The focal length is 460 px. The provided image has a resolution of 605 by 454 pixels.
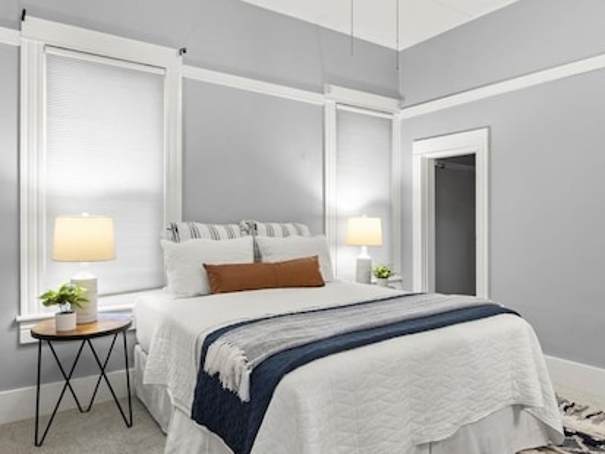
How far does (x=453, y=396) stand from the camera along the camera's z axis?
6.47 ft

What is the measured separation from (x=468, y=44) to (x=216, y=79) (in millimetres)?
2266

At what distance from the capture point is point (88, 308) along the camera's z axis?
2.82m

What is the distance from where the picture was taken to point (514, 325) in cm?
227

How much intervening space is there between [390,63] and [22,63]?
3294 mm

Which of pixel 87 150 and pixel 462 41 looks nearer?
pixel 87 150

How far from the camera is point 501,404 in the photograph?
7.04 feet

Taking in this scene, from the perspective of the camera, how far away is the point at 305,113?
426cm

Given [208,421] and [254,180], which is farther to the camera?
[254,180]

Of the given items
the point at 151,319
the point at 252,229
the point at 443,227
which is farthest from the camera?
the point at 443,227

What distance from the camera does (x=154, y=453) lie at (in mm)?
2504

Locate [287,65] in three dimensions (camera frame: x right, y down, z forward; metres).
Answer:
(-0.12, -1.45, 4.18)

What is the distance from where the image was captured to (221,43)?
3832mm

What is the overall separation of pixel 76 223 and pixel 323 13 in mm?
2760

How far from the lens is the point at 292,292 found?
3005 millimetres

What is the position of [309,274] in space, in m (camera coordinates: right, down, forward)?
(0.06, 0.33, 3.25)

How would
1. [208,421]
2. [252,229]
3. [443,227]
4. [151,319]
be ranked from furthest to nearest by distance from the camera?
[443,227] > [252,229] > [151,319] > [208,421]

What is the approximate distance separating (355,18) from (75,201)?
2806 mm

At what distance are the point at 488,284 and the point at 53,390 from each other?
334cm

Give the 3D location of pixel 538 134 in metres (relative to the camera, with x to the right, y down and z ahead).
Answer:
(1.87, -0.74, 3.53)

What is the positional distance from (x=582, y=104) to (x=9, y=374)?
4270mm

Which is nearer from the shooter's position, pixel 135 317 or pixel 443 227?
pixel 135 317

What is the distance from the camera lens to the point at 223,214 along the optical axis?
12.5 ft
